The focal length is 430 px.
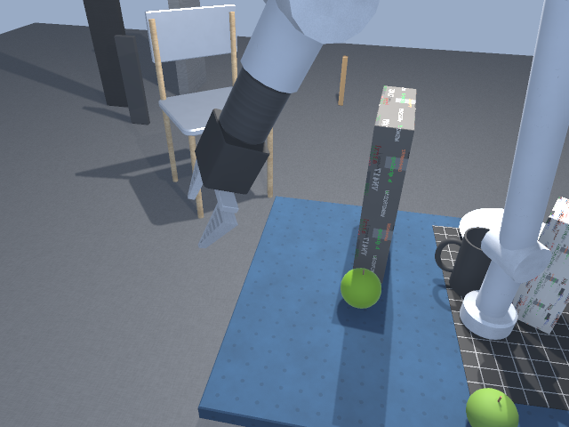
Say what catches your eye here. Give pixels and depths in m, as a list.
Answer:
- mug (466, 261): 0.726 m

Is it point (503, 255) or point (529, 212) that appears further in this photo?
point (503, 255)

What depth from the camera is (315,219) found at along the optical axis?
3.088 feet

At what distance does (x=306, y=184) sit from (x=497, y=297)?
5.656ft

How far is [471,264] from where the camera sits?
719 mm

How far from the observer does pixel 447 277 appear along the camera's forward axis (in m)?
0.797

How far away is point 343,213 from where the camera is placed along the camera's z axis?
959mm

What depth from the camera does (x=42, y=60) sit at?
4.068 metres

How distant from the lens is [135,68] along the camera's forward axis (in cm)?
270.7

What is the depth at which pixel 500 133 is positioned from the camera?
2919 mm

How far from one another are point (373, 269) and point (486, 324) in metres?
0.198

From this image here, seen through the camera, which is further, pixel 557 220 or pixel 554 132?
pixel 557 220

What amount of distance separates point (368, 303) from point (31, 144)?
104.58 inches

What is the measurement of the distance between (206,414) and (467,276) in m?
0.473

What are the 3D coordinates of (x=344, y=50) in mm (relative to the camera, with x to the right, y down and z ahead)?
(634, -1723, 4545)

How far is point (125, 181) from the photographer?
7.663 ft

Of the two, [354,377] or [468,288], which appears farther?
[468,288]

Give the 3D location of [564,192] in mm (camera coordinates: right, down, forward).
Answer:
(1515, -113, 2325)
